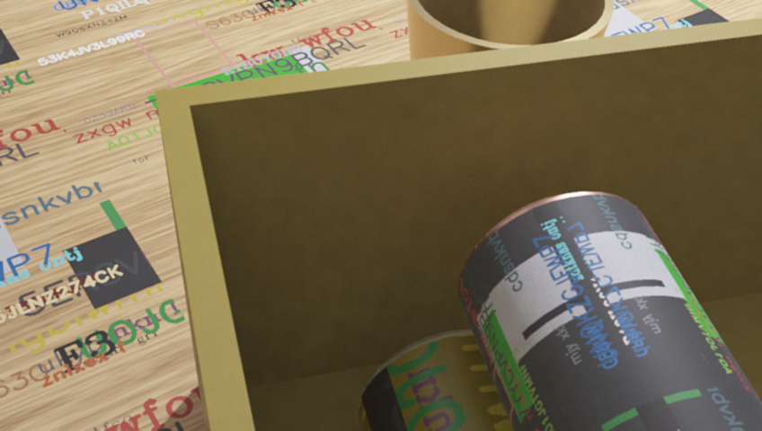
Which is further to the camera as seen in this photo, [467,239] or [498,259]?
[467,239]

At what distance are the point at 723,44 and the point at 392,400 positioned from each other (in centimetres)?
13.2

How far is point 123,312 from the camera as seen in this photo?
34.1 centimetres

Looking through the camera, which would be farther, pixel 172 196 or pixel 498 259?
pixel 498 259

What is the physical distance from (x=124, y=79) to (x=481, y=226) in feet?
0.708

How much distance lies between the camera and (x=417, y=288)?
304mm

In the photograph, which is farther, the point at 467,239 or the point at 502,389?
the point at 467,239

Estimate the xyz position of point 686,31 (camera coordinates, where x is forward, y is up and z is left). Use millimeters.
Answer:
(265, 50, -83)

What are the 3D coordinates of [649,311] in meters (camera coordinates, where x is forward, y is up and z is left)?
(0.214, -0.021, -0.059)

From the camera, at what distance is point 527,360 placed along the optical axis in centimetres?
22.0

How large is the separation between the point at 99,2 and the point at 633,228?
33.6 cm

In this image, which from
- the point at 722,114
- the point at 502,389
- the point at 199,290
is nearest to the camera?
the point at 199,290

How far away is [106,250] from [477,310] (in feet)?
0.573

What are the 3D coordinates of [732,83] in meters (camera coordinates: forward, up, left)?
(0.277, 0.037, -0.100)

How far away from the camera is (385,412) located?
263 millimetres

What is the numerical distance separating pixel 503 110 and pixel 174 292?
14.9 cm

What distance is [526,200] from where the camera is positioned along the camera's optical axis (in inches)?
11.35

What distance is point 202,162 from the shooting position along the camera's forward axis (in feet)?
0.808

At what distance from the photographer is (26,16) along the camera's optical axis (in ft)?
1.540

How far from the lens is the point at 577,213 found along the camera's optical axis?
0.234 meters

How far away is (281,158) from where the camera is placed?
252 mm

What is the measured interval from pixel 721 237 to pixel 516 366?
0.136 meters

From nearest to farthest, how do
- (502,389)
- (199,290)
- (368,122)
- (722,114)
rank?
(199,290) → (502,389) → (368,122) → (722,114)
